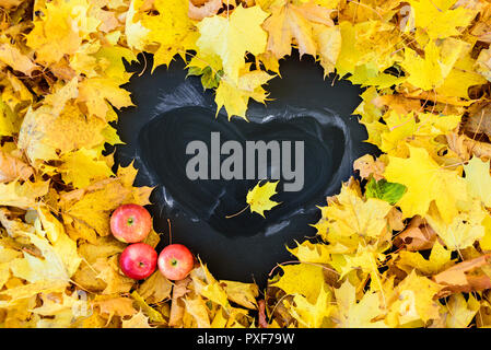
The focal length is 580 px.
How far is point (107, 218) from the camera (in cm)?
96.6
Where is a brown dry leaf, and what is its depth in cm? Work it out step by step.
Location: (178, 302)
Opposite edges: (173, 326), (185, 278)
Span in pixels = √((185 − 173)² + (326 − 278)²) = 49 px
Actual span ≈ 8.2 cm
Depth = focal length × actual span / span in pixels = 580 × 8.2 / 49 = 97.1 cm
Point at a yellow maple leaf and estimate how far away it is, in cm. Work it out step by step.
Location: (58, 132)
Opposite edges: (19, 137), (104, 127)
Span in pixels = √((104 − 19)² + (137 − 127)²) = 86 px
Actual span ≈ 14.0 cm
Depth = focal length × actual span / span in pixels = 580 × 14.0 / 86 = 94.4 cm
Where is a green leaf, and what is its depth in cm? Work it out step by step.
Location: (385, 190)
Opposite edges: (366, 187), (404, 193)
Span in pixels = √((404 − 366)² + (193 − 187)²) = 38 px
Actual span ≈ 6.2 cm
Depth = focal length × actual span / span in pixels = 580 × 6.2 / 38 = 94.6 cm
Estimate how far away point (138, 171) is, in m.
0.99
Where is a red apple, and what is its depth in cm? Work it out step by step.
Location: (130, 223)
Opposite edges: (110, 226), (151, 220)
Span in pixels = √((151 − 110)² + (226 − 220)²) = 41 px
Actual span ≈ 6.7 cm
Depth = focal length × actual span / span in pixels = 580 × 6.7 / 41 = 94.8 cm
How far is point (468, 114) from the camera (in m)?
0.97
